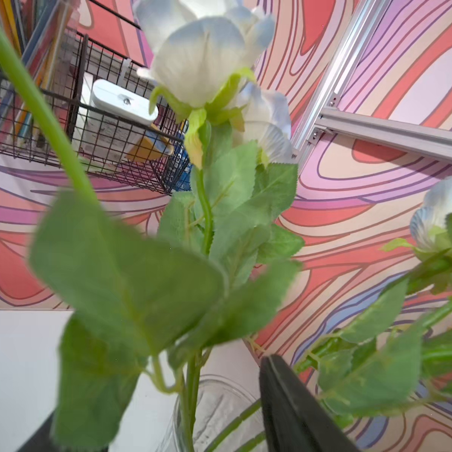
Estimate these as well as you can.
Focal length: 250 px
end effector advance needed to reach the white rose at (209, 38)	8 cm
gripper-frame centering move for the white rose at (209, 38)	1 cm to the right; 11 cm up
